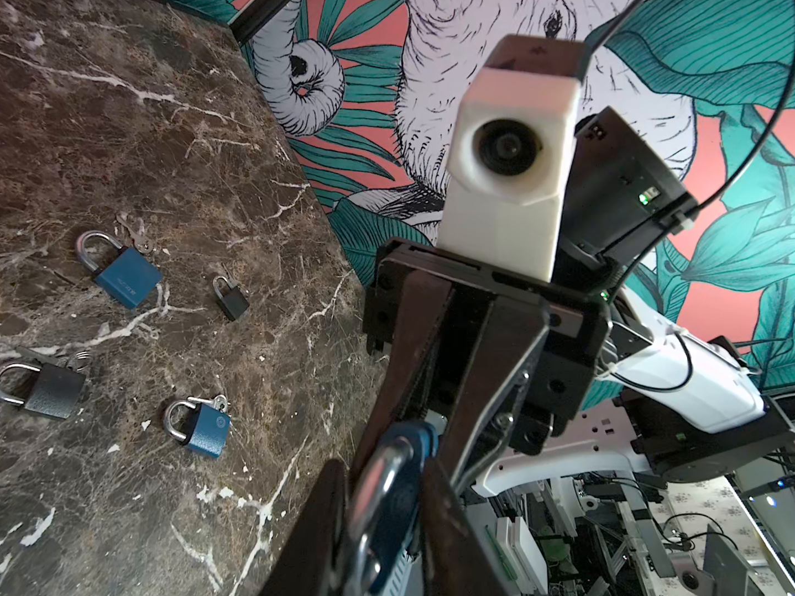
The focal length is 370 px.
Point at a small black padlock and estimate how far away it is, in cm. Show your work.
Location: (231, 300)
Edges: (215, 277), (242, 314)
Span in the image = sqrt((242 - 215)^2 + (314 - 277)^2) = 46 px
True span ≈ 5.3 cm
Distance = focal length * true span / span in the image = 370 * 5.3 / 46 = 42.6 cm
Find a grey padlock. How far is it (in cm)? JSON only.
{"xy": [41, 390], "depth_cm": 25.9}
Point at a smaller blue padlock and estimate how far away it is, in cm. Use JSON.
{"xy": [200, 430], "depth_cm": 34.1}
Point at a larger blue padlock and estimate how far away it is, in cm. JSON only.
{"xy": [126, 284], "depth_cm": 33.3}
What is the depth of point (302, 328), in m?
0.54
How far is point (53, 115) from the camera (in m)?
0.35
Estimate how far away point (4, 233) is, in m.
0.28
